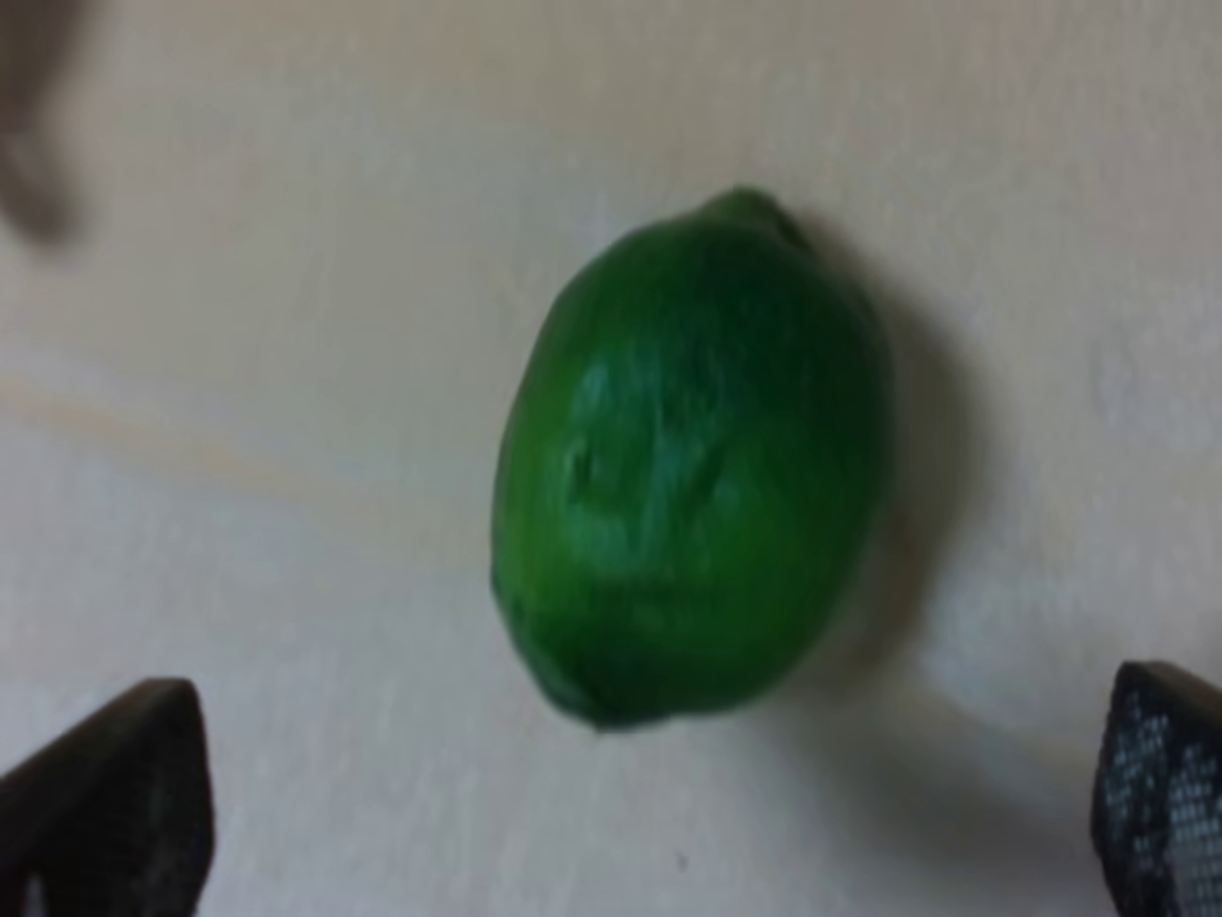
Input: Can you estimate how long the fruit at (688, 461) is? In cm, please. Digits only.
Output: 9.1
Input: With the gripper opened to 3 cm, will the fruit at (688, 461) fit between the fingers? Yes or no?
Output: no
